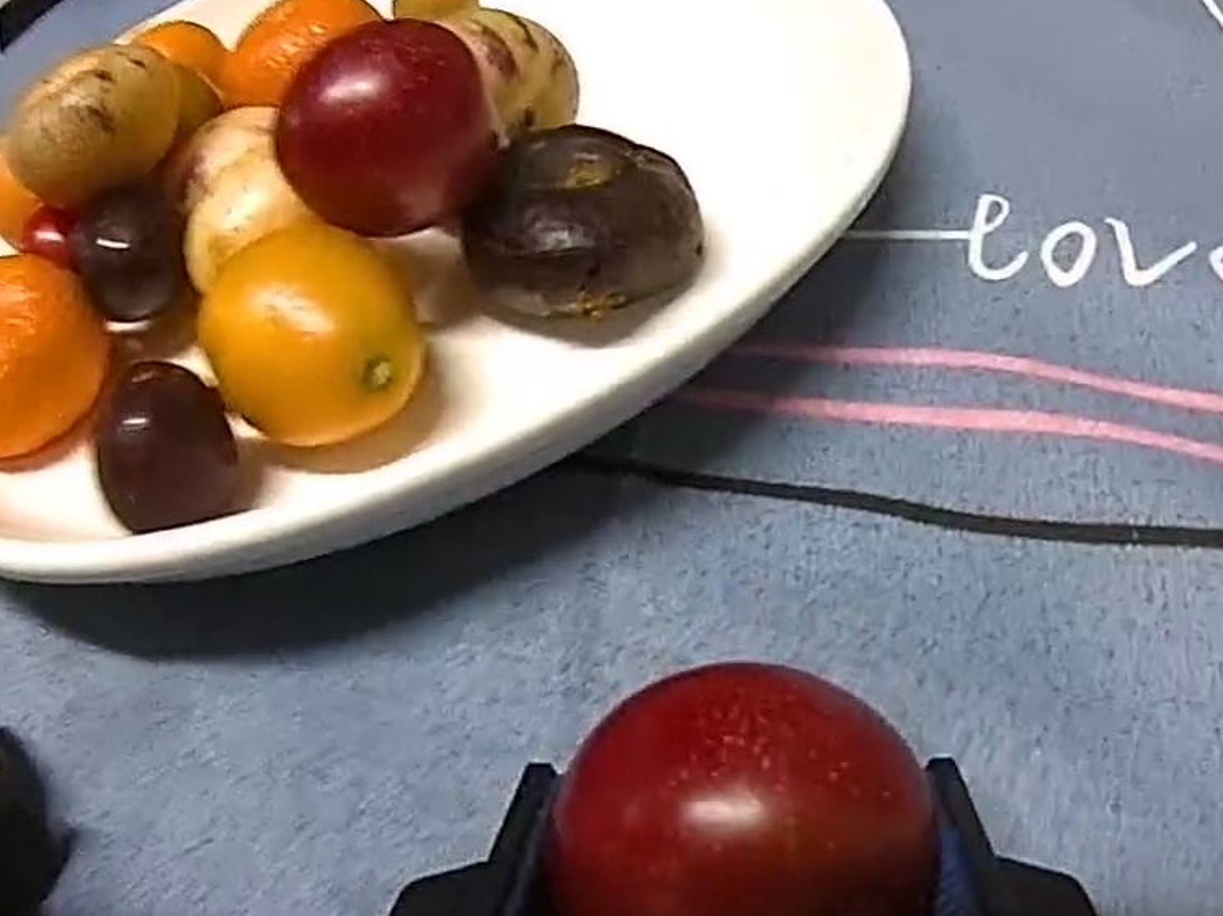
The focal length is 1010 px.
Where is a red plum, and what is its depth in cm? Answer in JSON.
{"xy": [743, 851], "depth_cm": 9.0}
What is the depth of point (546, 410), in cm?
12.9
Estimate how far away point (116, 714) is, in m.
0.14
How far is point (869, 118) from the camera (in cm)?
17.4
